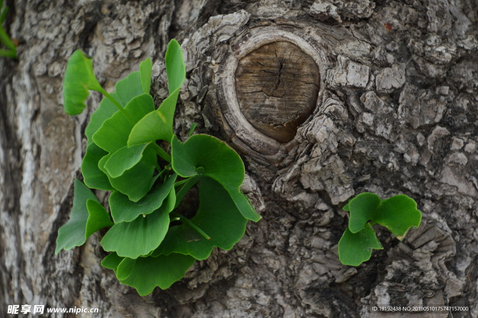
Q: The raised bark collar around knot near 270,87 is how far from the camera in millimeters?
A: 273 mm.
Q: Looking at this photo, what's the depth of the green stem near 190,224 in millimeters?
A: 255 mm.
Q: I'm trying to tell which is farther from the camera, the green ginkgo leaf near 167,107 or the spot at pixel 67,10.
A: The spot at pixel 67,10.
